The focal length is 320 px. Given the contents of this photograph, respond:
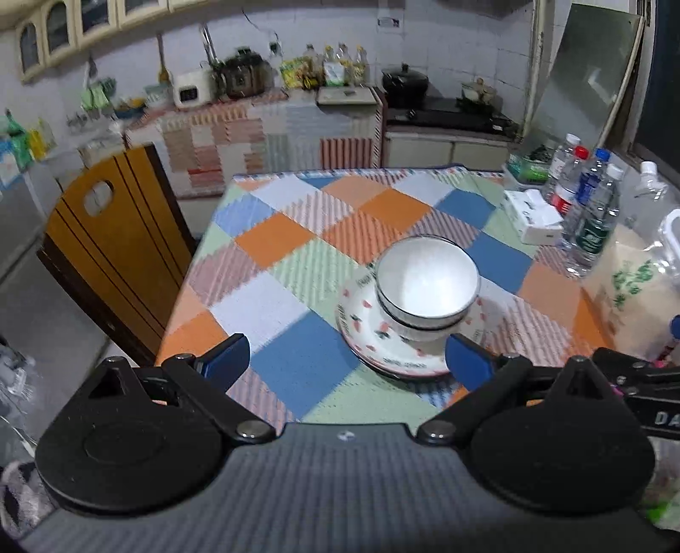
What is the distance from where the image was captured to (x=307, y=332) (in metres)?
0.44

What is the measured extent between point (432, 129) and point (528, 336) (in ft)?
4.27

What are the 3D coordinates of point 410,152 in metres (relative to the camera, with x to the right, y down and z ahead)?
(0.329, -0.548, 1.481)

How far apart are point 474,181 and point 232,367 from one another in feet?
2.60

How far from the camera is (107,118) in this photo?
5.018ft

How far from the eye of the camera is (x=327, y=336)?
436 mm

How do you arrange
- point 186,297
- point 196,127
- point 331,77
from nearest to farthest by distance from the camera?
point 186,297
point 196,127
point 331,77

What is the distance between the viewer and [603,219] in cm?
40.9

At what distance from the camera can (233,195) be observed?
0.73 metres

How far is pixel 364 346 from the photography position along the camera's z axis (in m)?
0.38

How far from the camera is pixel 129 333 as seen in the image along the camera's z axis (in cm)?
53.4

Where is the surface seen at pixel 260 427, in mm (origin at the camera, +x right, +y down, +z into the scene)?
(-18, 36, 61)

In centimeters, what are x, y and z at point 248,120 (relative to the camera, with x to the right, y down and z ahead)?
(-44.6, -66.9, 133.5)

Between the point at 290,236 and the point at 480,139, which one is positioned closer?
the point at 290,236

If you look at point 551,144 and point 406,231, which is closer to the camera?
point 406,231

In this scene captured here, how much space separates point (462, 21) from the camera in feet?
4.37

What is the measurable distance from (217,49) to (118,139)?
0.76 meters

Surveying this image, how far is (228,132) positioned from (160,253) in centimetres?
91.3

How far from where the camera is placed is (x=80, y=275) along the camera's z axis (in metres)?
0.42

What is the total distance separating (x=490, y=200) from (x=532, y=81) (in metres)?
0.88

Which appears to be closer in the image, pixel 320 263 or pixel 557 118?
pixel 320 263

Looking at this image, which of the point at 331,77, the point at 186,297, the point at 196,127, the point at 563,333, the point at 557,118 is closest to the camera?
the point at 563,333

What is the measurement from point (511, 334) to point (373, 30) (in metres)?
1.71
